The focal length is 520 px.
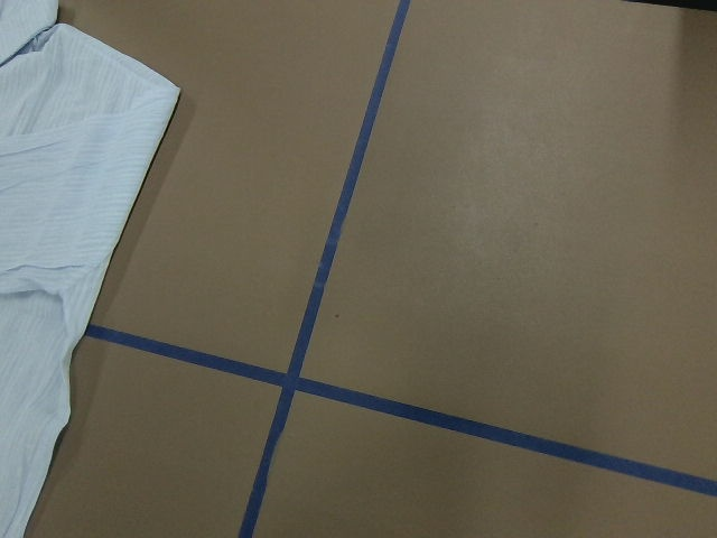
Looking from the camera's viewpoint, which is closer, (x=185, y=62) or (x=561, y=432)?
(x=561, y=432)

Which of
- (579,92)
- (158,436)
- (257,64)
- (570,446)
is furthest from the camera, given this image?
(257,64)

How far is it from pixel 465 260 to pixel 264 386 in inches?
7.21

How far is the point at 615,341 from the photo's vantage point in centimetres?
38.0

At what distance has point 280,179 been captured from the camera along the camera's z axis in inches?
17.61

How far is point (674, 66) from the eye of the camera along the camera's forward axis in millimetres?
448

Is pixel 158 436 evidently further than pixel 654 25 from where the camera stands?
No

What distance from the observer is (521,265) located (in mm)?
404

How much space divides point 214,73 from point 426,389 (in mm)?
349

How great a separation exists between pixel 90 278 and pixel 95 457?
0.466 feet

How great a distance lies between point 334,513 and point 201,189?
283 millimetres

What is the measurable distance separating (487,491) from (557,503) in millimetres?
46

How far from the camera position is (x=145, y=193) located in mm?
456

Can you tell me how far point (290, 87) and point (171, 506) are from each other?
14.16 inches

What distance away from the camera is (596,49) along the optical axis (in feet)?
1.510

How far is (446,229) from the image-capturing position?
419mm

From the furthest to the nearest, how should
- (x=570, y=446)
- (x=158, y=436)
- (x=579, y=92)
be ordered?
(x=579, y=92)
(x=158, y=436)
(x=570, y=446)

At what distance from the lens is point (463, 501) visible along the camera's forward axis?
35.5 cm

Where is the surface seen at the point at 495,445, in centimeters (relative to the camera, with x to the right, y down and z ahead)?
(9.5, 12.5, 36.4)

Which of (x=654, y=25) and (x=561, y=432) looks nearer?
(x=561, y=432)

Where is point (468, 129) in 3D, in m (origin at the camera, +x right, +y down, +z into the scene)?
(0.094, -0.119, 0.447)

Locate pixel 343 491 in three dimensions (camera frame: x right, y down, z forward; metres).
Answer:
(-0.012, 0.157, 0.363)

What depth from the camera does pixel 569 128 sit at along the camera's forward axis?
1.437 feet
